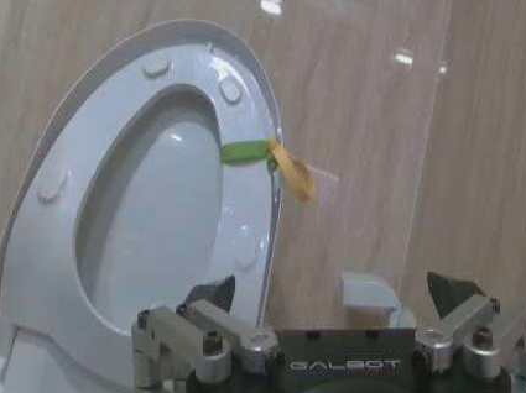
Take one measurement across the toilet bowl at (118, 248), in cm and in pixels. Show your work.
Real size ≈ 37.3 cm
Opposite edges: (11, 219), (266, 289)
Apparent size = sqrt((266 - 11)^2 + (289 - 219)^2) = 264 px
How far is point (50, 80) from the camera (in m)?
0.947
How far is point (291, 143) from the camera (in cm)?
97.1
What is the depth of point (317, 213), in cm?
96.9
